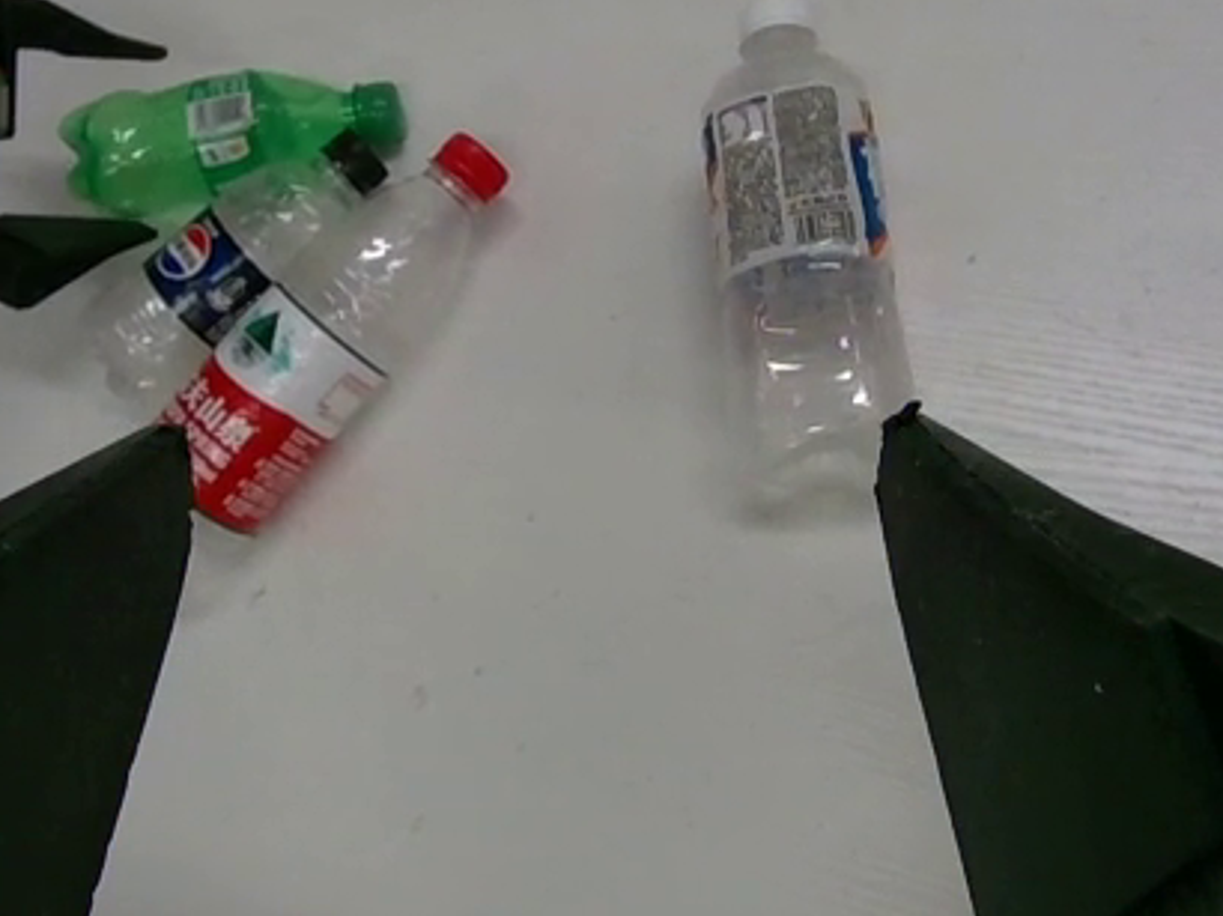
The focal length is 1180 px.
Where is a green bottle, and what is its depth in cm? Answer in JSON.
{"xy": [162, 150], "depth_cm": 54.4}
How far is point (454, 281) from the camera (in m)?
0.52
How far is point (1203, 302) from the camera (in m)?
0.43
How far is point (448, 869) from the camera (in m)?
0.44
